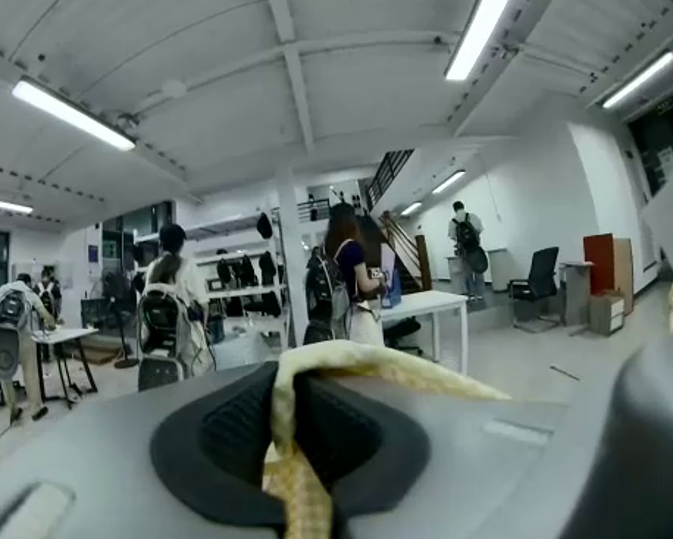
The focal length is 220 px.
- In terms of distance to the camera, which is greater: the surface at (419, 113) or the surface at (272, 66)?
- the surface at (419, 113)
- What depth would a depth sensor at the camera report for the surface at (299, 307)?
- approximately 267 cm
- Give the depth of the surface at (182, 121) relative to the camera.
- approximately 165 cm
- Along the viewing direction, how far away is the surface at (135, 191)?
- approximately 260 cm
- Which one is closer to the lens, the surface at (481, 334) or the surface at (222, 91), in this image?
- the surface at (222, 91)
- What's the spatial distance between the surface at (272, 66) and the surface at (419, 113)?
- approximately 194 cm
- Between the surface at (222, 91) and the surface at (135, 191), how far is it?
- approximately 261 cm
